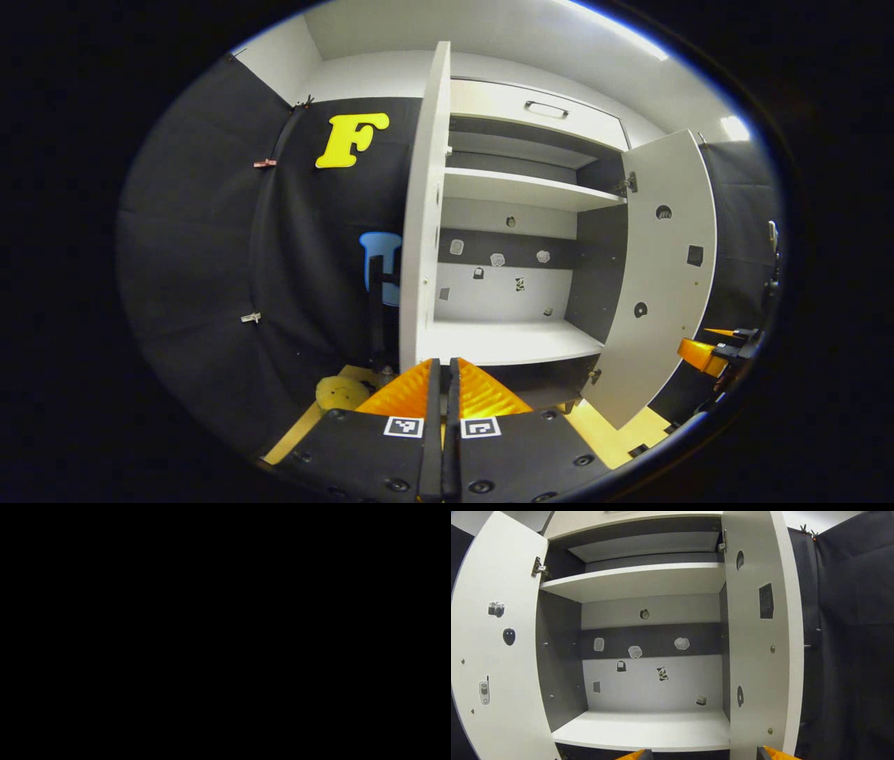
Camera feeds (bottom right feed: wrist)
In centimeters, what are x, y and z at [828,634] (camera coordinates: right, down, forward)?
(68.5, -2.3, 74.7)

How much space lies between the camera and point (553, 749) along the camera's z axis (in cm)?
39.7

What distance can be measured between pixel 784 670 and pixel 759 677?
0.221ft

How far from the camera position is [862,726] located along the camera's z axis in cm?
50.1

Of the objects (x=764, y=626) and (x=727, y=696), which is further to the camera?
(x=727, y=696)

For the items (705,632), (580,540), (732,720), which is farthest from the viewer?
(705,632)

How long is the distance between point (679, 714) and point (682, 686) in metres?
0.101

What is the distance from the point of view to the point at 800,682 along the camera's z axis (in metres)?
0.137

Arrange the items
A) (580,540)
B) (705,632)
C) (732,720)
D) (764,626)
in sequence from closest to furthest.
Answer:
(764,626)
(732,720)
(580,540)
(705,632)

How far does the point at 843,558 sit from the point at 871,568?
0.168 m

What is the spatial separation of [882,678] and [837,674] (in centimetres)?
23.5

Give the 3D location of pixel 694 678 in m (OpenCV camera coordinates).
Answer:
(0.067, 0.148, 0.619)

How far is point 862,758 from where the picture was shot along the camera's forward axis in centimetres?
43.8

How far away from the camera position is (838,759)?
1.826 feet

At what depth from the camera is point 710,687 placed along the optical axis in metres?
0.613

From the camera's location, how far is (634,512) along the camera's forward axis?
41.7 cm

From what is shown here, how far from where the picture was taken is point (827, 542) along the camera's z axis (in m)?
0.716

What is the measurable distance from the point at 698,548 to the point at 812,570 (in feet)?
1.914

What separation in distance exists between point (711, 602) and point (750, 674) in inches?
16.42

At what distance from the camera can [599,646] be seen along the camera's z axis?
0.651 m

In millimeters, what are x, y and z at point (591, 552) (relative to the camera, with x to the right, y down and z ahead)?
(-270, -307, 601)

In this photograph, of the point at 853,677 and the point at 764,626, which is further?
the point at 853,677
